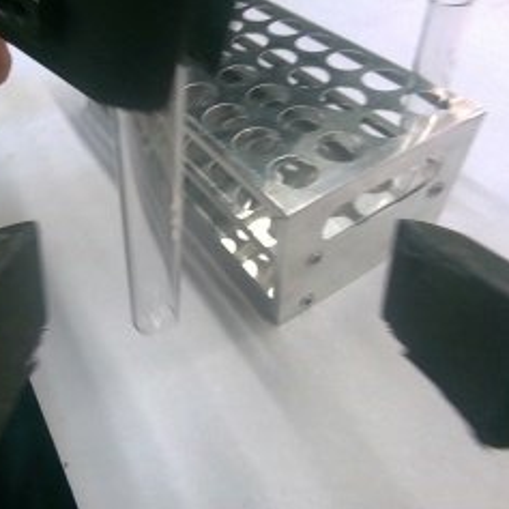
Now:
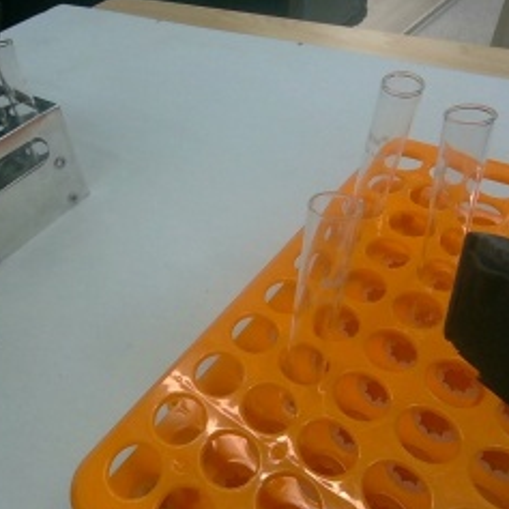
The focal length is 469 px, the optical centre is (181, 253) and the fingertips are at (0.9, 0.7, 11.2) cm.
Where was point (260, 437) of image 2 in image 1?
out of view
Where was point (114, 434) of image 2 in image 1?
out of view
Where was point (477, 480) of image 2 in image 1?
out of view
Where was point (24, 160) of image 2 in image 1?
[402, 184]
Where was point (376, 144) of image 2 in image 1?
out of view
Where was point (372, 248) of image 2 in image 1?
out of view
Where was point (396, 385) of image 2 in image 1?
out of view
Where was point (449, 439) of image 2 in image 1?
out of view
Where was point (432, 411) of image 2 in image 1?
out of view
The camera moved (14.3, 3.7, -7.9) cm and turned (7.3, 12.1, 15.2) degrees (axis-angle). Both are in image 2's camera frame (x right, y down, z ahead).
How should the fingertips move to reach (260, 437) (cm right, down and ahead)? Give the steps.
In image 1: out of view, so can't triangulate
Depth by eye: about 15.5 cm
Right of the camera = (x - centre x) * depth / focal length = (260 - 181) * 15.5 / 469 = 2.6 cm
Down from the camera = (y - centre y) * depth / focal length = (437 - 253) * 15.5 / 469 = 6.1 cm
From the fingertips = (right, down, depth) - fingertips = (2.6, 6.1, 15.5) - (0.9, 0.7, 11.2) = (1.7, 5.4, 4.3) cm
Is that point where the fingertips would close? no
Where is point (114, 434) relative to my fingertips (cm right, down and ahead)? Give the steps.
In image 1: out of view, so can't triangulate
Depth by eye: about 16.3 cm
Right of the camera = (x - centre x) * depth / focal length = (114 - 181) * 16.3 / 469 = -2.3 cm
Down from the camera = (y - centre y) * depth / focal length = (434 - 253) * 16.3 / 469 = 6.3 cm
From the fingertips = (right, down, depth) - fingertips = (-2.3, 6.3, 16.3) - (0.9, 0.7, 11.2) = (-3.2, 5.6, 5.1) cm
Is that point where the fingertips would close? no
